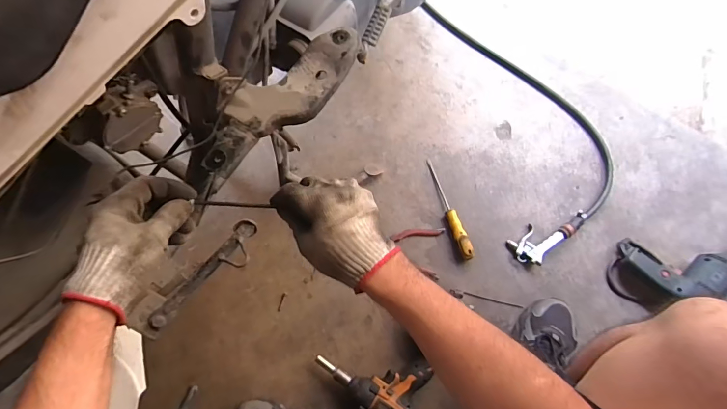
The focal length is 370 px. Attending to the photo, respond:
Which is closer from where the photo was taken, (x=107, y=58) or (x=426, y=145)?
(x=107, y=58)

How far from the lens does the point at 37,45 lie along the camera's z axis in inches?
9.71

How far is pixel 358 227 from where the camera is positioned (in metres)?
0.370

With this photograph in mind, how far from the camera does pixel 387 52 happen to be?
101.7cm

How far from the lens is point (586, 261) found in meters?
0.831

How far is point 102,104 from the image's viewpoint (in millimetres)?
375

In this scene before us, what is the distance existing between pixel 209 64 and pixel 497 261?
2.252 feet

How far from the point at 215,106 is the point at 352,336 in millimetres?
538

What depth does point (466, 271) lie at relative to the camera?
32.46 inches

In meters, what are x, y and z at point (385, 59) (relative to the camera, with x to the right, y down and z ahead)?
(0.060, -0.395, 1.011)

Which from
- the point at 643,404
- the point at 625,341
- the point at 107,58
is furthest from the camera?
the point at 625,341

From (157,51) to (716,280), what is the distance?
43.45 inches

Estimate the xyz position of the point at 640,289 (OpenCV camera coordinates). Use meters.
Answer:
(0.597, 0.183, 0.791)

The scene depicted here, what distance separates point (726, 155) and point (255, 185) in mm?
1247

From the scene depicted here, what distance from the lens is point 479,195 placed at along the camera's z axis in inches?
34.50

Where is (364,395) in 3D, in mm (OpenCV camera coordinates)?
(3, 352, 689)

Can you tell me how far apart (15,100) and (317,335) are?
63.5cm

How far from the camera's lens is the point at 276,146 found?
0.748m

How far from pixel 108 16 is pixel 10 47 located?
6.3cm

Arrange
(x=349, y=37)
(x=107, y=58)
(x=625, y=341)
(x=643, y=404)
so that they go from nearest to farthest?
1. (x=107, y=58)
2. (x=643, y=404)
3. (x=625, y=341)
4. (x=349, y=37)

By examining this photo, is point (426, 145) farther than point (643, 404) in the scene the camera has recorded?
Yes

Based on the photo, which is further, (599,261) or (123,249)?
(599,261)

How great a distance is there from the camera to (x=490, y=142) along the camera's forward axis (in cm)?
92.9
